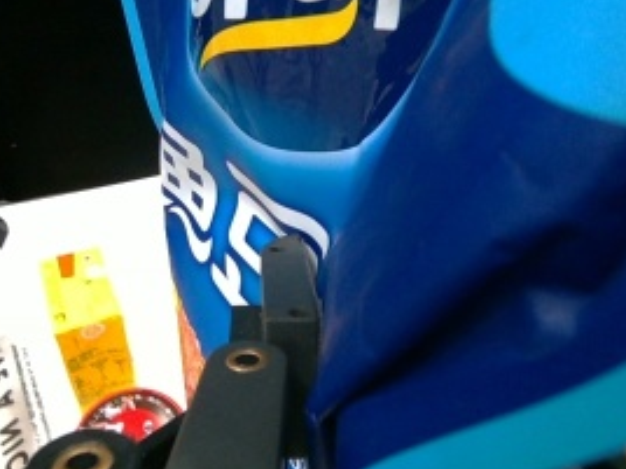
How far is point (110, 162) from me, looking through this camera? 130.4 cm
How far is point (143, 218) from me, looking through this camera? 51.8 cm
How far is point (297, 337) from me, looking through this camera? 8.5 cm
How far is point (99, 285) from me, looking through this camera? 30.7 cm
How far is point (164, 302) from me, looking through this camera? 43.1 cm
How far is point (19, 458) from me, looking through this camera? 32.2 cm
